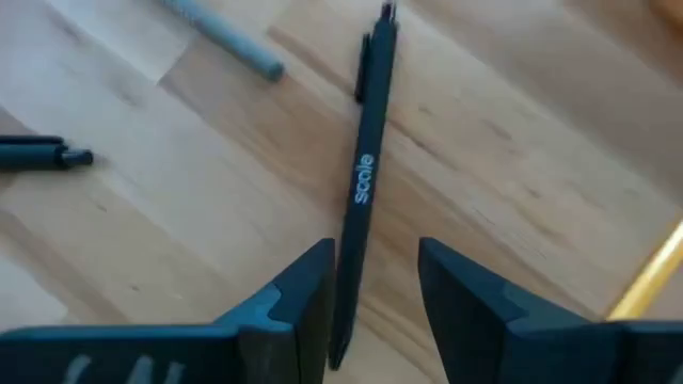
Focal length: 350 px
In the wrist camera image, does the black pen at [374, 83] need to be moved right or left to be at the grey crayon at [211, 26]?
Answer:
Left
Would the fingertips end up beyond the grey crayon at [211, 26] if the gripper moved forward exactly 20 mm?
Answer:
No
